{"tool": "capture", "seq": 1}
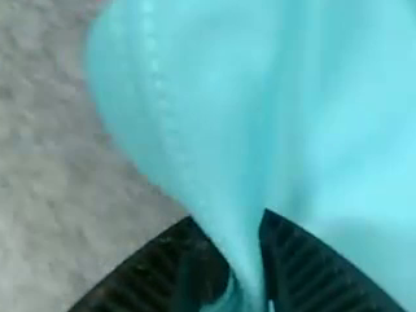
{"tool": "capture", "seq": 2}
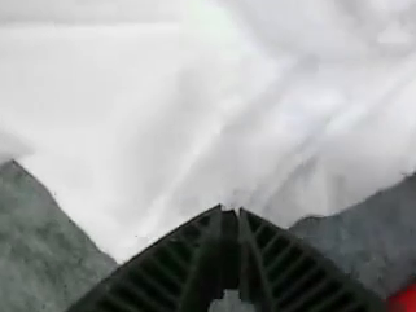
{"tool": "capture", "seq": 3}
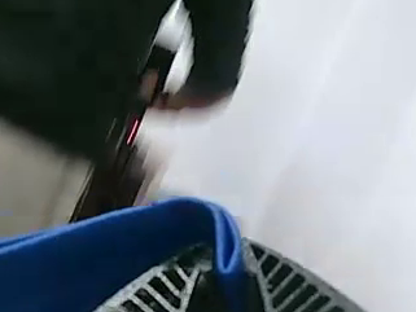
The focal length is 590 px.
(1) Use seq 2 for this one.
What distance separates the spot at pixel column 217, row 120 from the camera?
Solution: That's 14.6 cm.
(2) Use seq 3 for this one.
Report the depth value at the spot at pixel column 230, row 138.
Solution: About 166.3 cm from the camera.
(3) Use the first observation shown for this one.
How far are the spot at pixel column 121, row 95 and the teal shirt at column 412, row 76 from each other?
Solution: Around 5.7 cm.
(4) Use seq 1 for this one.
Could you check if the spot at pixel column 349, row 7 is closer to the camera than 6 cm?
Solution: No
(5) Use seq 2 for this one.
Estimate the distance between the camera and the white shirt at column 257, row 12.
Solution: About 13.4 cm.
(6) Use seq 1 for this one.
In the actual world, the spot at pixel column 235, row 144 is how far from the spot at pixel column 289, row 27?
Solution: Somewhere around 2.6 cm.
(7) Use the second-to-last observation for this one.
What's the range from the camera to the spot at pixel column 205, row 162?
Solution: About 14.9 cm from the camera.
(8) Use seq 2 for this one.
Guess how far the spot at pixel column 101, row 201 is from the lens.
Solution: That's 16.2 cm.
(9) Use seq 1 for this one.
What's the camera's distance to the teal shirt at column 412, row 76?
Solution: Maybe 10.9 cm.
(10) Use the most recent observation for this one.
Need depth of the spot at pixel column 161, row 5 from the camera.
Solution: Maybe 79.8 cm.
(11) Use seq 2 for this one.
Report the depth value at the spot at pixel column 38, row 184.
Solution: Depth: 19.2 cm.
